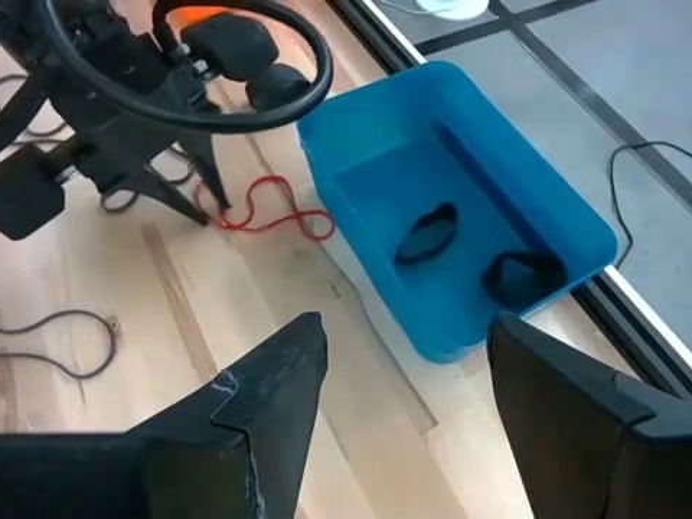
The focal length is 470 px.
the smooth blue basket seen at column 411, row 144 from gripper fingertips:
11 in
